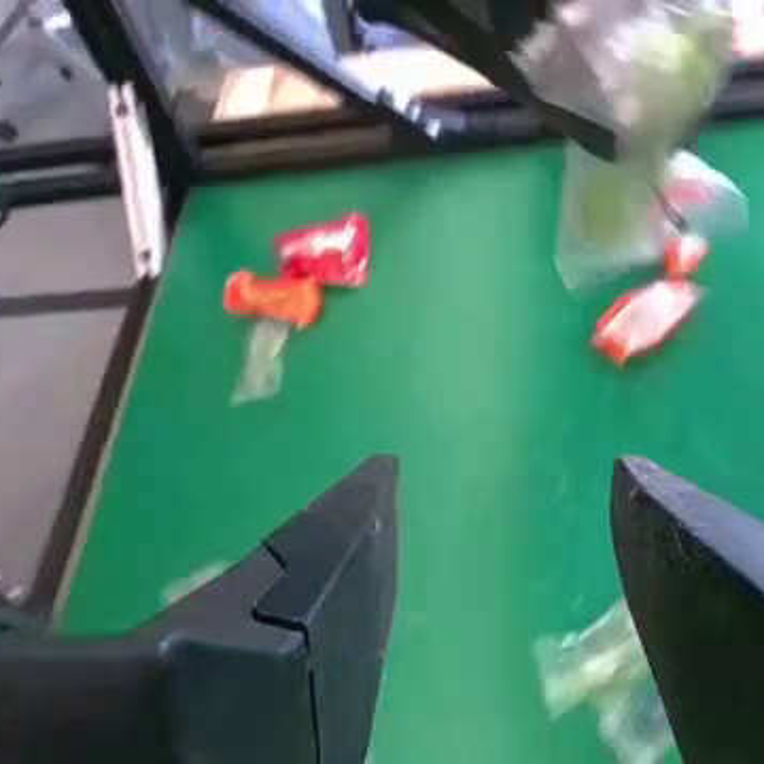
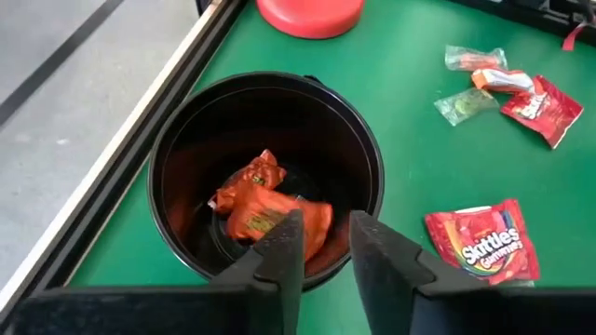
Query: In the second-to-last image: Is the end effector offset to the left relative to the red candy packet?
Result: Yes
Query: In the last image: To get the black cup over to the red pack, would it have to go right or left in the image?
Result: Right
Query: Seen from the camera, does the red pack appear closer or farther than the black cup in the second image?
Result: Farther
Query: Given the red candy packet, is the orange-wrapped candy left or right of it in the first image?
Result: Left
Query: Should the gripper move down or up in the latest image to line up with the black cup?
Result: Up
